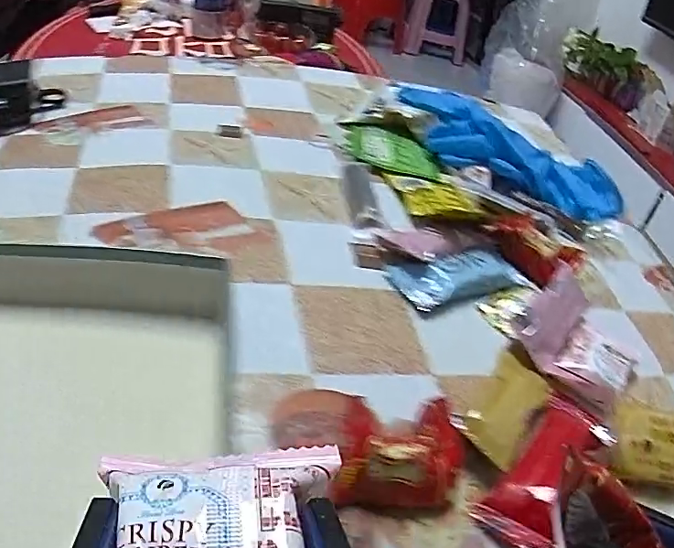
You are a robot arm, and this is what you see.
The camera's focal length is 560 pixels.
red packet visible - Yes
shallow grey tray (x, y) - (32, 268)
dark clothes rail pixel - No dark clothes rail in view
